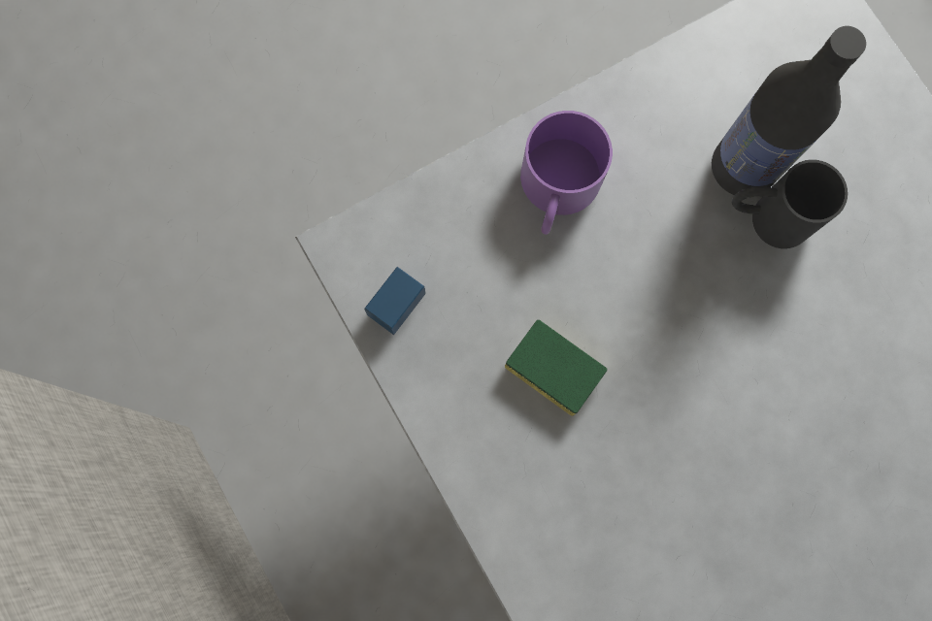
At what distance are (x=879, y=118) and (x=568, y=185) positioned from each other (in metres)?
0.368

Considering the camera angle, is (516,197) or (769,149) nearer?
(769,149)

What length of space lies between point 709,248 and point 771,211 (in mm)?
84

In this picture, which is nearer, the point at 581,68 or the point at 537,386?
the point at 537,386

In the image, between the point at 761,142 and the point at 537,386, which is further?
the point at 537,386

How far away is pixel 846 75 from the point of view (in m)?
1.144

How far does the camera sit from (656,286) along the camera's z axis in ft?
3.580

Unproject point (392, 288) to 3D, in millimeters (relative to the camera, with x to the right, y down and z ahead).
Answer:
(-78, -23, 1047)

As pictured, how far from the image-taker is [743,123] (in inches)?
39.23

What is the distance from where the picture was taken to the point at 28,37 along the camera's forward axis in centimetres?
189.3

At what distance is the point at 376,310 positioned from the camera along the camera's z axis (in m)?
1.043

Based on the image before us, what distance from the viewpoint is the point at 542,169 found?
111.3 centimetres

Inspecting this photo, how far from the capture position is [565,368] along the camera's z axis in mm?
1040

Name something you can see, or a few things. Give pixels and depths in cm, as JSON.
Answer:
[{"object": "bottle", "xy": [785, 115], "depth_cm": 91.9}, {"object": "sponge", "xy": [555, 368], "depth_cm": 103.9}]

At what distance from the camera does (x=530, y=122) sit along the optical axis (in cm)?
112.8

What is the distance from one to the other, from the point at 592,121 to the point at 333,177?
0.885 m

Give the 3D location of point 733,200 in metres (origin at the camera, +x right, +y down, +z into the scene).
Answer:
(0.286, -0.118, 1.056)

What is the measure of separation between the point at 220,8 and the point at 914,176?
52.42 inches
